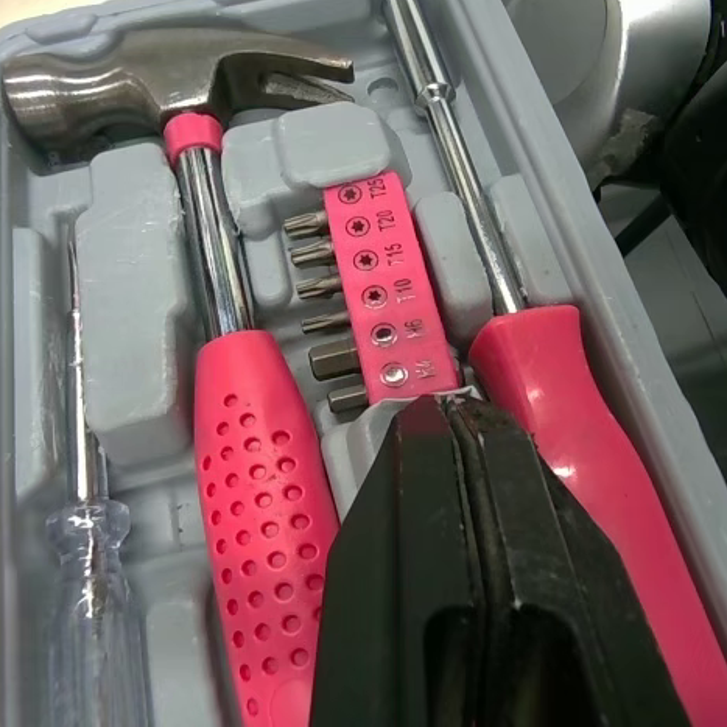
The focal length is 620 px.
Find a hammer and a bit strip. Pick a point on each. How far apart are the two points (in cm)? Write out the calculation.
Hammer: at (248, 478), depth ≈ 10.0 cm
Bit strip: at (375, 284), depth ≈ 11.3 cm
Gap in the image plane ≈ 3.9 cm
Depth gap = 11.3 − 10.0 = 1.3 cm
Total distance = √(gap in the image plane² + depth gap²) = √(3.9² + 1.3²) = 4.1 cm
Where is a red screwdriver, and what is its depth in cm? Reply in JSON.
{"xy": [578, 430], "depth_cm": 9.7}
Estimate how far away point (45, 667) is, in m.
0.095
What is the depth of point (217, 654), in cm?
10.0
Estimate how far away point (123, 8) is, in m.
0.137
